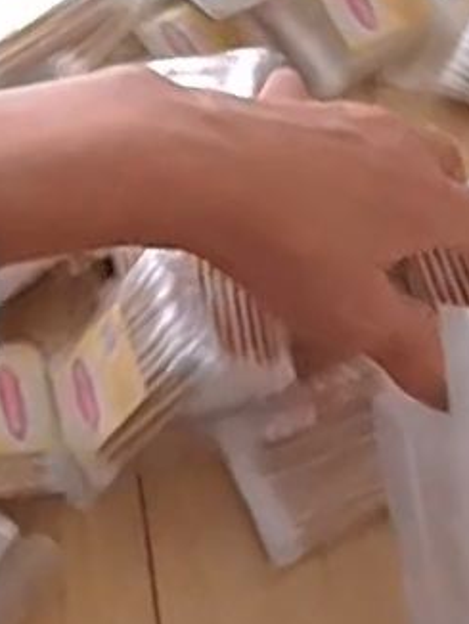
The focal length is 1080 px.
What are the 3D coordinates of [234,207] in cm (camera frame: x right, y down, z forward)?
(0.0, -2.8, 28.3)

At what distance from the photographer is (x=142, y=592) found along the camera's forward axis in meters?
0.385

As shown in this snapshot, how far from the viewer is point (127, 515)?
393 mm

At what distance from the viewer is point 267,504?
0.380 meters

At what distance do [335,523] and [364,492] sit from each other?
0.015m

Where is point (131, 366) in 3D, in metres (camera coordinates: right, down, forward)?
(-0.035, 0.018, 0.368)

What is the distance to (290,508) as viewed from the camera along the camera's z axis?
388 mm

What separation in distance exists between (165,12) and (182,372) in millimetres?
197

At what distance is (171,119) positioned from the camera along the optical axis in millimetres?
275

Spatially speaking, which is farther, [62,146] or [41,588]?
[41,588]

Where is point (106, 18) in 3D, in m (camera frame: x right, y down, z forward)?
(-0.051, -0.116, 0.417)

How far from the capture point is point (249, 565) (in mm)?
385

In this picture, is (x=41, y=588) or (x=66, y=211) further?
(x=41, y=588)

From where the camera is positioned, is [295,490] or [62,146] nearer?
[62,146]

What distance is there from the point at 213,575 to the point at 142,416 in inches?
2.62

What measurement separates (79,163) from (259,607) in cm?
18.6

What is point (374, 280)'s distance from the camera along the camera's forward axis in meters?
0.315

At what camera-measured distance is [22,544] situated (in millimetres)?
378

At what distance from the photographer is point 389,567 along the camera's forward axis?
37.8 cm

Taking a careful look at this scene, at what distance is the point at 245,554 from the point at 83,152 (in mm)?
180

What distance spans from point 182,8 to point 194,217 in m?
0.221
